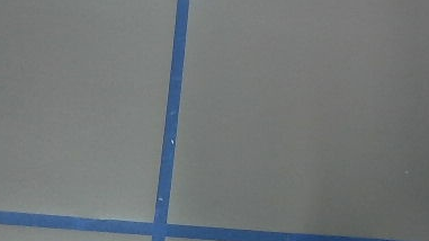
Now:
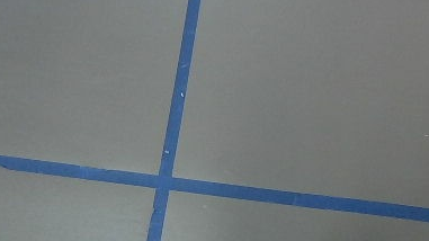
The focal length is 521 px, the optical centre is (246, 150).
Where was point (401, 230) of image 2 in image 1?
out of view
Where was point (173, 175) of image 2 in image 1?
[168, 221]
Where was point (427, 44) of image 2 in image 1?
[403, 84]
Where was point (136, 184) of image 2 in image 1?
[132, 232]
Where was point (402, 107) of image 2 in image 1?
[383, 146]
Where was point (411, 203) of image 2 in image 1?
[395, 237]
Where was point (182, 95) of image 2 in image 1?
[173, 141]
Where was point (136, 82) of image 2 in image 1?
[126, 131]
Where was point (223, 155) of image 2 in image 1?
[216, 200]
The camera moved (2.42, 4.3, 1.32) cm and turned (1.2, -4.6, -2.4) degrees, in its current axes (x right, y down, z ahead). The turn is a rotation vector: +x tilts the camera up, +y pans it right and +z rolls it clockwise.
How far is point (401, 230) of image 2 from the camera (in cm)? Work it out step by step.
Same point in image 1: out of view, so can't triangulate
Depth: about 37.6 cm
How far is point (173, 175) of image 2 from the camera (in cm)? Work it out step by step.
Same point in image 1: (168, 221)
Lens distortion: small
Without the rotation = (168, 221) rotated by (-1.2, 4.6, 2.4) degrees = (207, 229)
Parallax in y = 229 - 175 = 54 px
Pixels from centre = 229 - 150 = 79 px
Depth = (focal length * move down - pixels from centre * move ahead) / parallax = (521 * 4.3 - 79 * 1.32) / 54 = (2240.3 - 104.28) / 54 = 2136.02 / 54 = 39.6 cm
